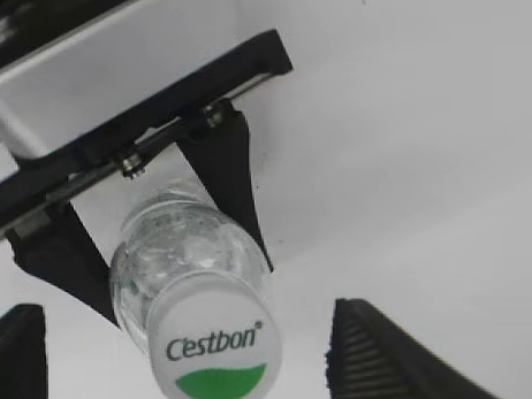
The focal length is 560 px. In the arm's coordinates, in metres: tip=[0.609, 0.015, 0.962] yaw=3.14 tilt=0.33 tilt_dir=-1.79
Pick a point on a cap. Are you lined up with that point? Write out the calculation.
Cap: pixel (218, 348)
Going straight down, the gripper lands at: (188, 330)
Error right in the picture ~ 0.007 m
Error up in the picture ~ -0.004 m
Picture right, in the arm's axes = (cos(yaw), sin(yaw)) = (cos(3.14), sin(3.14)) = (-1.000, 0.002)
Picture up, in the arm's axes = (-sin(yaw), cos(yaw)) = (-0.002, -1.000)
Move = error right * picture right + error up * picture up = 0.007 * (-1.000, 0.002) + (-0.004) * (-0.002, -1.000) = (-0.007, 0.004) m
Goal = tip + move = (0.609, 0.015) + (-0.007, 0.004) = (0.602, 0.019) m
Length of the move = sqrt((-0.007)**2 + 0.004**2) = 0.008 m
Lined up (within 0.02 m)? 0.008 < 0.02, so yes
